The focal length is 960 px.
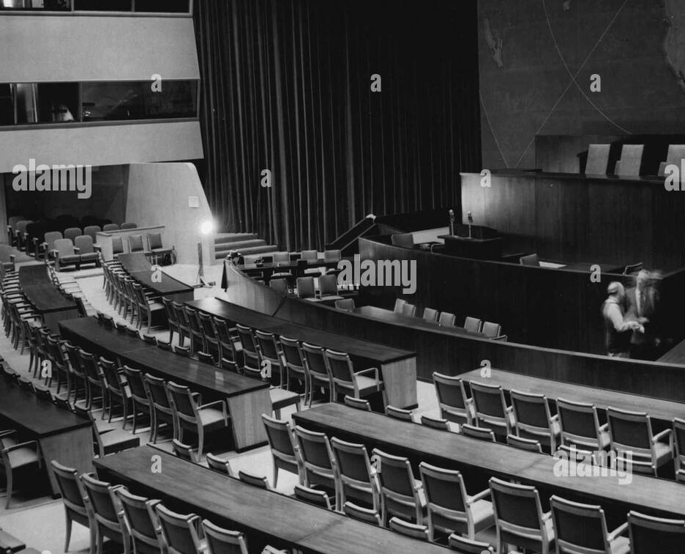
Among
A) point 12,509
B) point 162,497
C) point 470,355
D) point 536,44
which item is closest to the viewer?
point 162,497

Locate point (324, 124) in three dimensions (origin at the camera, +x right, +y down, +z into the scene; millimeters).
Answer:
(-374, -3210, 20470)

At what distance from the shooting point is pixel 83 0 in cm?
2082

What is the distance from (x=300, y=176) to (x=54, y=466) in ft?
45.9

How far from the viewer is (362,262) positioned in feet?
48.3

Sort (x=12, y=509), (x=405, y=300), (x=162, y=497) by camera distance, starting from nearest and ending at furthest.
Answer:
(x=162, y=497)
(x=12, y=509)
(x=405, y=300)

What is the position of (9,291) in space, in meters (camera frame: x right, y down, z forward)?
(-5.11, 0.22, 15.04)

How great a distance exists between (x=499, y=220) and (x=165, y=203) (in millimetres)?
8745

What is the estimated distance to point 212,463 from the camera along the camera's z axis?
7.03m

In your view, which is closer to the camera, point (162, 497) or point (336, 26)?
point (162, 497)

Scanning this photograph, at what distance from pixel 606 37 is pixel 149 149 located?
34.5 feet

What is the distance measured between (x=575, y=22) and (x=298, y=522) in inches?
509

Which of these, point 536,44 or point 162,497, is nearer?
point 162,497

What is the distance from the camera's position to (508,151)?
18642 millimetres

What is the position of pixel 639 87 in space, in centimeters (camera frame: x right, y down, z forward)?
(484, -308, 1566)

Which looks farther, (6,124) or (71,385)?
(6,124)

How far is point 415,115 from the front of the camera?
21114 millimetres

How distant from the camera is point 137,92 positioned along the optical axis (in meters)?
21.9

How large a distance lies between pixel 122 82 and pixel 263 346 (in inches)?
493

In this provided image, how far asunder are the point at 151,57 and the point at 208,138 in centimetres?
218

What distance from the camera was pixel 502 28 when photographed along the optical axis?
18160 millimetres

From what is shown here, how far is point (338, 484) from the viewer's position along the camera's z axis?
724 centimetres

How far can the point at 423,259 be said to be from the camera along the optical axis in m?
13.1
